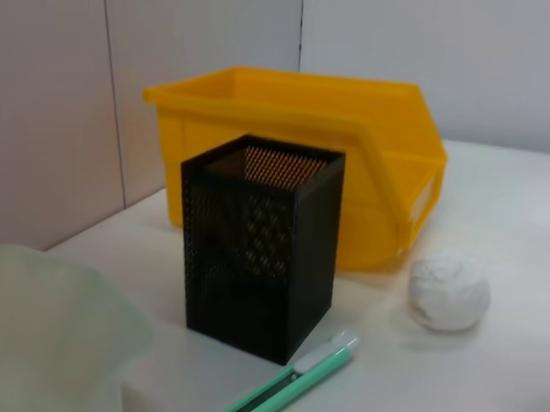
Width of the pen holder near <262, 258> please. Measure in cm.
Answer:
around 10 cm
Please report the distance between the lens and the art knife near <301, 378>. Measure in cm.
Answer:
around 28 cm
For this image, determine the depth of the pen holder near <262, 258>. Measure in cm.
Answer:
around 29 cm
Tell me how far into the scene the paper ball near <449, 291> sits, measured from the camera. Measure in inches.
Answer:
around 13 in
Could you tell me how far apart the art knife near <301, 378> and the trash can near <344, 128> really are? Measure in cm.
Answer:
around 16 cm
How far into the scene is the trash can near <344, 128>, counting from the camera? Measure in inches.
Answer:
around 13 in
